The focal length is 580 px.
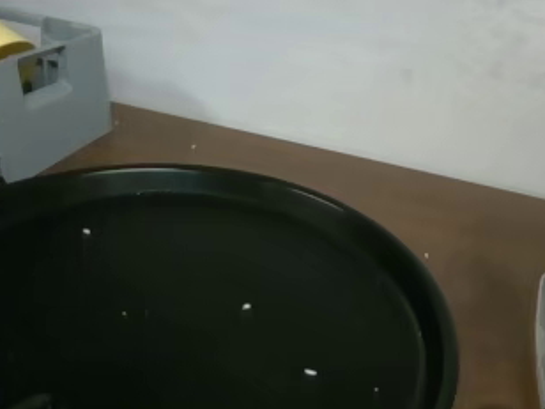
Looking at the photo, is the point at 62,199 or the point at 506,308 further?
the point at 62,199

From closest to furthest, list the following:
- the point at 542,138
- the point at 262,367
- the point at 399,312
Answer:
the point at 262,367 → the point at 399,312 → the point at 542,138

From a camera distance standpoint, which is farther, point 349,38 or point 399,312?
point 349,38

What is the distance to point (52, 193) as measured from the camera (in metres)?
0.477

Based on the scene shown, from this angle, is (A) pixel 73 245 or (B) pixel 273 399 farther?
(A) pixel 73 245

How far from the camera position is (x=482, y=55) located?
0.549 m

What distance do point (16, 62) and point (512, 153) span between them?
46.7 cm

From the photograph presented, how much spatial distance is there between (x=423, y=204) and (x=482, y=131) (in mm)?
110

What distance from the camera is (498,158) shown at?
58.6 centimetres

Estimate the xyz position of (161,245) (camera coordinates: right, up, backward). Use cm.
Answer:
(-8.1, -3.1, -44.2)

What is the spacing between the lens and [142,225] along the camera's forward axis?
1.517 ft

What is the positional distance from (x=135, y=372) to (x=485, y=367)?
214mm

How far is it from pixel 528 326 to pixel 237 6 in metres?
0.427

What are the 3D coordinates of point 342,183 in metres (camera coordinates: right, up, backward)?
(0.072, 0.021, -0.574)

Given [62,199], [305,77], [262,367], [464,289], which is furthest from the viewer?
[305,77]

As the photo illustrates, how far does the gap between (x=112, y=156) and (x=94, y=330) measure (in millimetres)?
256

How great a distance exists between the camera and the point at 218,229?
18.30 inches

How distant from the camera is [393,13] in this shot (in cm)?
56.2

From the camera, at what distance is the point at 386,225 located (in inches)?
19.86

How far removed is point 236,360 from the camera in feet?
1.122

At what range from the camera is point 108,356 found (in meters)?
0.339

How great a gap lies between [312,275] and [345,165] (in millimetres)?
217

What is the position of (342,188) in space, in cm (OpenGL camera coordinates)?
(7.0, 1.5, -56.2)
